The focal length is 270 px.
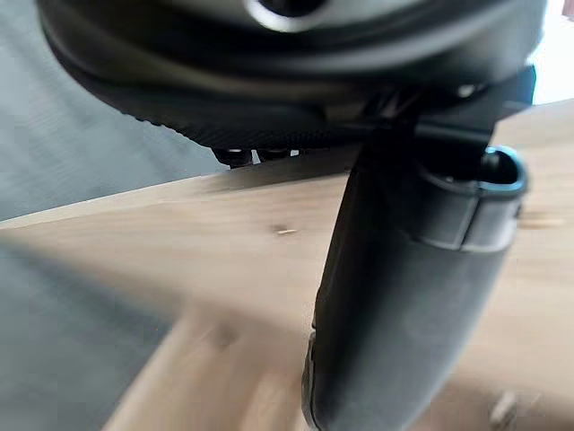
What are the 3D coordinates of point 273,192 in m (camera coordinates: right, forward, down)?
(-0.010, 0.104, -0.014)

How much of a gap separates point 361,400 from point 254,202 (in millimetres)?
80

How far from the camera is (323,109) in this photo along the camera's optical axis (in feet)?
0.178

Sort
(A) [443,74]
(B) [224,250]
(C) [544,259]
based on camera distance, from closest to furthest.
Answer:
(A) [443,74] < (C) [544,259] < (B) [224,250]

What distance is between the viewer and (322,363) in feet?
0.231

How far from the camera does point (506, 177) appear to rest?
5.1 centimetres

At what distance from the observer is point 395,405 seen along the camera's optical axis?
65 millimetres

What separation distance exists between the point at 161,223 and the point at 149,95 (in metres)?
0.135

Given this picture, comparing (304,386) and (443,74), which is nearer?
(443,74)

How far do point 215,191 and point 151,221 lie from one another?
91 millimetres

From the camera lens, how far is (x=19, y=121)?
503mm

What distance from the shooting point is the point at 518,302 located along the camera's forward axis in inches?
6.25

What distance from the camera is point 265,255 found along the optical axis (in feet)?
0.508

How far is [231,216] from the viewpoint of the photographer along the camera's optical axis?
0.130 metres

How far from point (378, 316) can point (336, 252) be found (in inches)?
0.68

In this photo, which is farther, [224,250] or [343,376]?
[224,250]

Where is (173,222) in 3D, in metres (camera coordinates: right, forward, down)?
(-0.076, 0.162, -0.004)

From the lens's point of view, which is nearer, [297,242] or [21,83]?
[297,242]

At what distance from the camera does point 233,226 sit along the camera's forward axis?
0.137 metres

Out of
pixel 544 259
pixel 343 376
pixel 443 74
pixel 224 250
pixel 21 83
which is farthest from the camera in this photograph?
pixel 21 83

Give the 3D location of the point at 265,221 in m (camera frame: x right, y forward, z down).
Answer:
(-0.015, 0.124, -0.003)

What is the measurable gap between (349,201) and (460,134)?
2.4 cm
